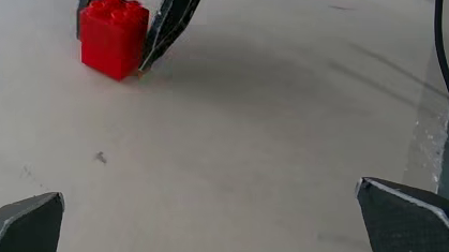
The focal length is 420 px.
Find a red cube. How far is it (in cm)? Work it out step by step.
Position in the image: (114, 23)
Edges: (81, 29), (144, 40)
Size in pixels = √((144 - 81)² + (40 - 29)²) = 64 px
Physical size ≈ 4.0 cm
Depth = focal length · physical size / size in pixels = 420 · 4.0 / 64 = 26.2 cm
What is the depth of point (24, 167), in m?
0.219
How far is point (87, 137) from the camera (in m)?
0.239
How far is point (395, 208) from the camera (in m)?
0.086
